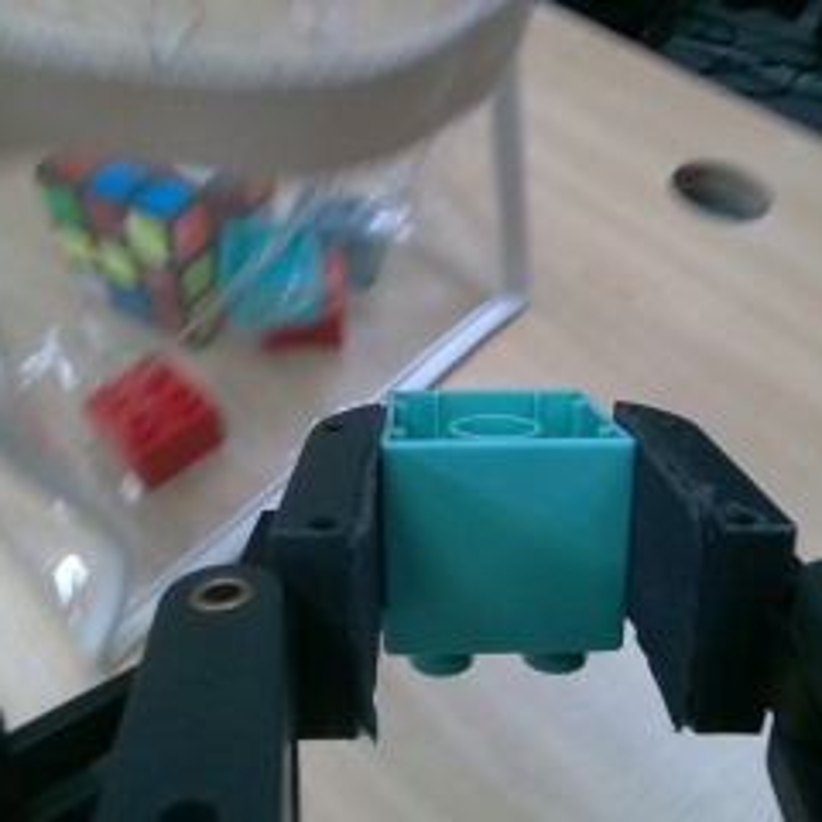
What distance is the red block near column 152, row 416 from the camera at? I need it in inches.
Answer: ~9.1 inches
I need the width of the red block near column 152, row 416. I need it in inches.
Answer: ~1.3 inches
